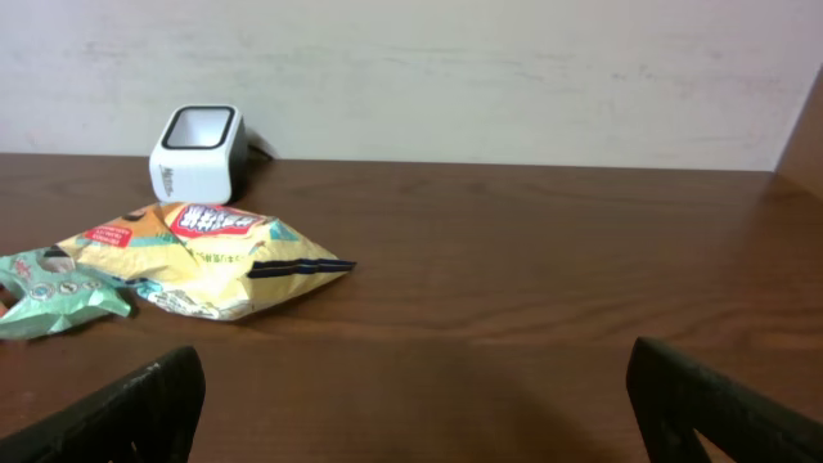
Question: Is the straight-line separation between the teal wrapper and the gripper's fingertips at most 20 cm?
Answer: no

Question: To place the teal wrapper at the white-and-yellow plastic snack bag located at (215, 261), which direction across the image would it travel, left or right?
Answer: right

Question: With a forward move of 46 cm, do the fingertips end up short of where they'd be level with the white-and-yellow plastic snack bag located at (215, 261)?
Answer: no

